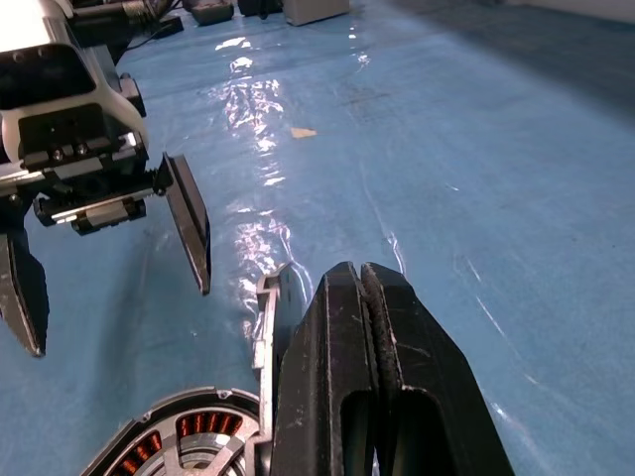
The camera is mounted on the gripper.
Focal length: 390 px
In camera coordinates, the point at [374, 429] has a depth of 2.4 inches.
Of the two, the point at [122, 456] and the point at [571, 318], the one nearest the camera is the point at [122, 456].
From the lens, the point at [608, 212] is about 10.2 inches away.
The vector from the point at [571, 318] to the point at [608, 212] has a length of 3.9 inches.
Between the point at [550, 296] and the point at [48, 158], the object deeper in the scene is the point at [550, 296].
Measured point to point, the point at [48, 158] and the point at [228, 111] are 13.5 inches apart.
